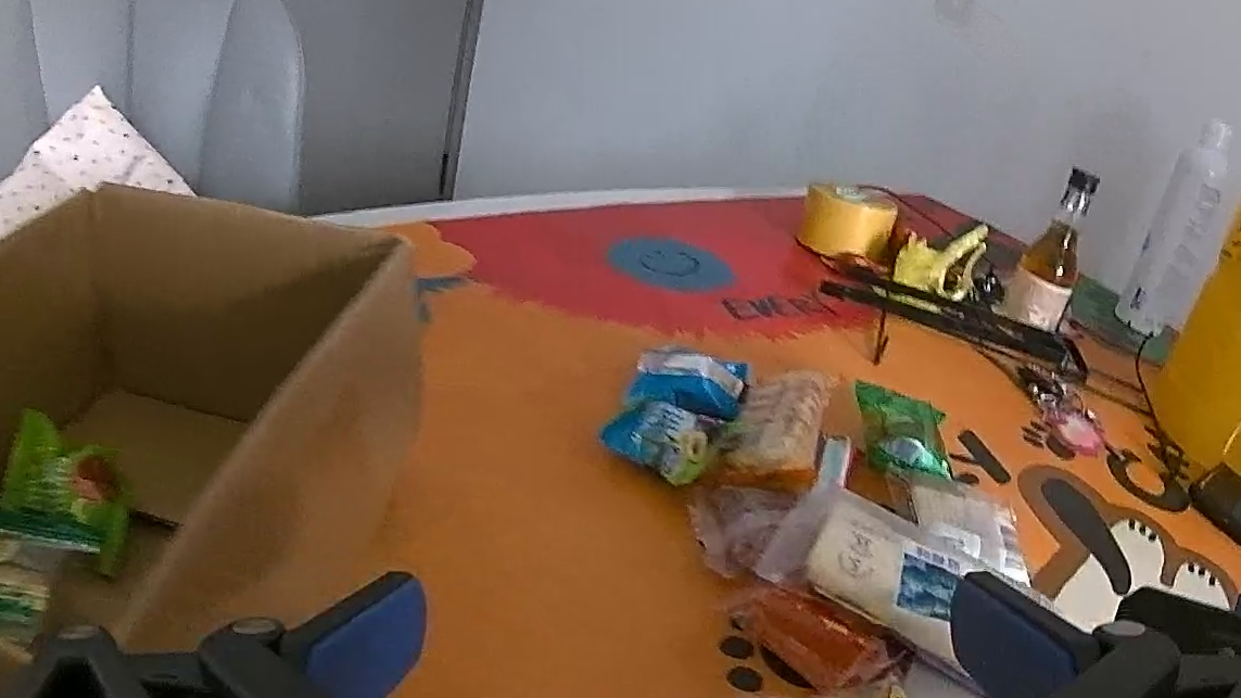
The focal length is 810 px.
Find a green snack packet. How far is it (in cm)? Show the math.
Position in the image: (901, 431)
Edge pixels: (864, 434), (939, 425)
Apparent size = sqrt((939 - 864)^2 + (434 - 425)^2) = 76 px
Real size ≈ 4.0 cm
Depth = focal length * real size / apparent size = 810 * 4.0 / 76 = 42.6 cm
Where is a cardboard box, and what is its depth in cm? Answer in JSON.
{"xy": [238, 349], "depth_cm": 29.3}
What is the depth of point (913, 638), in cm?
27.4
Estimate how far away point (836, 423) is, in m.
0.44
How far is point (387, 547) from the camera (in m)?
0.29
